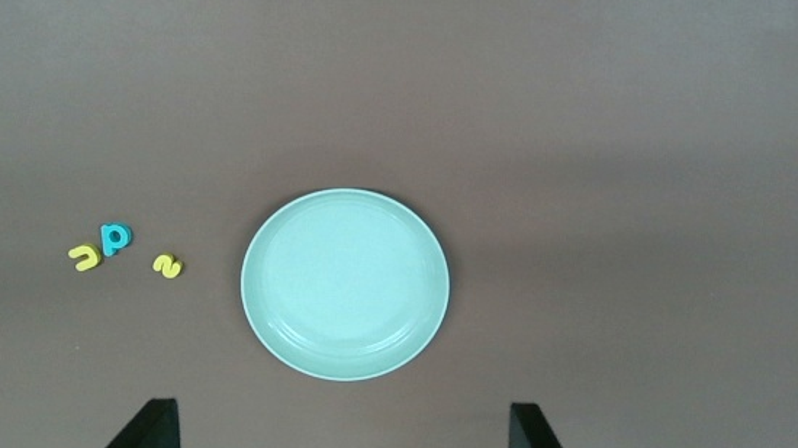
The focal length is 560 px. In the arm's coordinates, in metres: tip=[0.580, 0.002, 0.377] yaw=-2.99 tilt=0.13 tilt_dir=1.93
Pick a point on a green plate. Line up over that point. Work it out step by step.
Green plate: at (343, 283)
Spot straight below the gripper: (359, 176)
Offset right in the image ≈ -0.018 m
Offset up in the image ≈ -0.107 m
Image right, in the arm's axes = (cos(yaw), sin(yaw)) = (cos(-2.99), sin(-2.99)) = (-0.989, -0.151)
Image up, in the arm's axes = (-sin(yaw), cos(yaw)) = (0.151, -0.989)
Move = offset right * image right + offset up * image up = -0.018 * (-0.989, -0.151) + (-0.107) * (0.151, -0.989) = (0.002, 0.109) m
Goal = tip + move = (0.580, 0.002) + (0.002, 0.109) = (0.582, 0.111) m
Distance to move = sqrt(0.002^2 + 0.109^2) = 0.109 m
Lined up before the move (within 0.02 m)? 0.109 >= 0.02, so no
